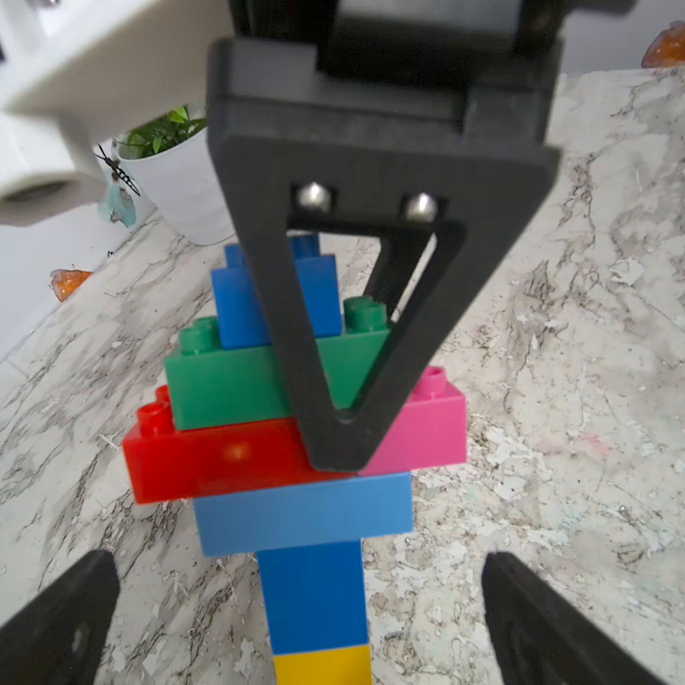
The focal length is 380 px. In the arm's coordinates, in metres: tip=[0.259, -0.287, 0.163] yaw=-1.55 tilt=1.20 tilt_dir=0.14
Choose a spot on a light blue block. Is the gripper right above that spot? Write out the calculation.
Light blue block: pixel (304, 522)
Spot straight below the gripper: (331, 600)
Offset right in the picture ~ 0.001 m
Offset up in the picture ~ 0.012 m
Picture right, in the arm's axes = (cos(yaw), sin(yaw)) = (cos(-1.55), sin(-1.55)) = (0.021, -1.000)
Picture up, in the arm's axes = (-sin(yaw), cos(yaw)) = (1.000, 0.021)
Move = offset right * picture right + offset up * picture up = 0.001 * (0.021, -1.000) + 0.012 * (1.000, 0.021) = (0.012, -0.001) m
Goal = tip + move = (0.259, -0.287) + (0.012, -0.001) = (0.271, -0.288) m
Distance to move = sqrt(0.012**2 + (-0.001)**2) = 0.012 m
Lined up (within 0.02 m)? 0.012 < 0.02, so yes
